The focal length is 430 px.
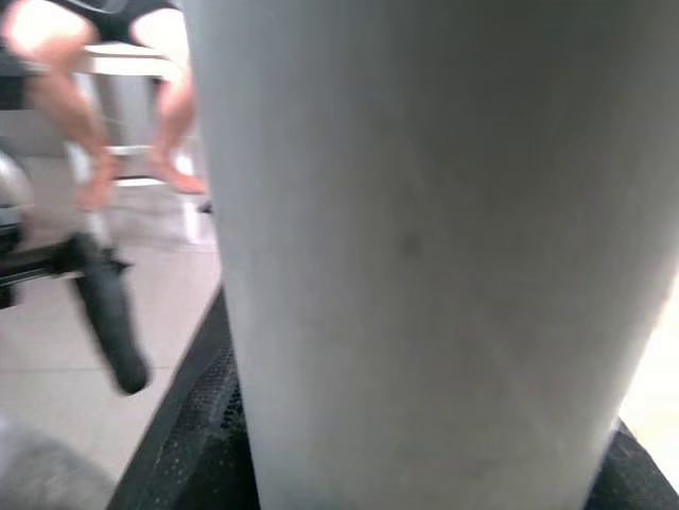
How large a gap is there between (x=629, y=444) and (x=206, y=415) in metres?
0.06

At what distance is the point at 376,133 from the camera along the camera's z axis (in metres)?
0.04

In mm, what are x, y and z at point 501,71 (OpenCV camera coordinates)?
(14, -16, 39)

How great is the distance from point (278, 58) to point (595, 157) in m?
0.03

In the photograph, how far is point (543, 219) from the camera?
4.4 centimetres

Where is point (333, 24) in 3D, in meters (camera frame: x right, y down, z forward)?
(-0.001, -0.021, 0.039)

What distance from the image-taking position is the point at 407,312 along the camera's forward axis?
0.05m

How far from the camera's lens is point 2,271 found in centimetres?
17.4

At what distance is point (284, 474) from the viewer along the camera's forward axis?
2.32 inches

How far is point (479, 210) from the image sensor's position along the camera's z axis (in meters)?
0.04

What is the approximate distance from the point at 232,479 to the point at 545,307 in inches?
1.85

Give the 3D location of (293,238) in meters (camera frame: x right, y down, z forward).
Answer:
(-0.005, -0.001, 0.049)

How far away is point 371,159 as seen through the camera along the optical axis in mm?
43

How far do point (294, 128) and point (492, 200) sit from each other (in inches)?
0.84

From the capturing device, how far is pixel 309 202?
4.6cm

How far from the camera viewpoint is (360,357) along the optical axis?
52 mm
